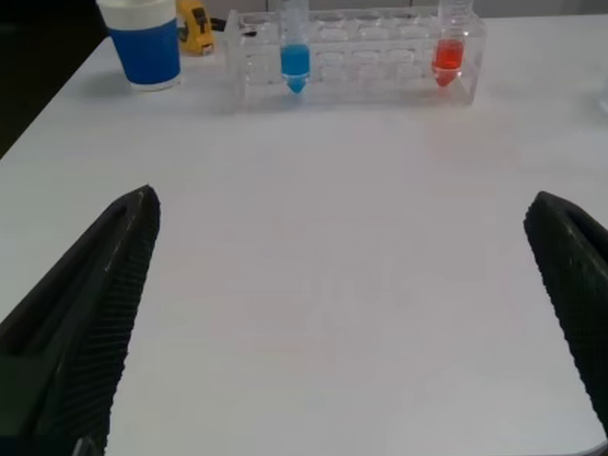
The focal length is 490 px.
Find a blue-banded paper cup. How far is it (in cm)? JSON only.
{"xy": [136, 6], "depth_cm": 45.9}
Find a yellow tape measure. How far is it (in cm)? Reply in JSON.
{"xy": [196, 41], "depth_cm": 58.6}
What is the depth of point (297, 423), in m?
0.230
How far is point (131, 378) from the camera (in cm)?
25.2
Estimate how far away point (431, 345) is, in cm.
26.1
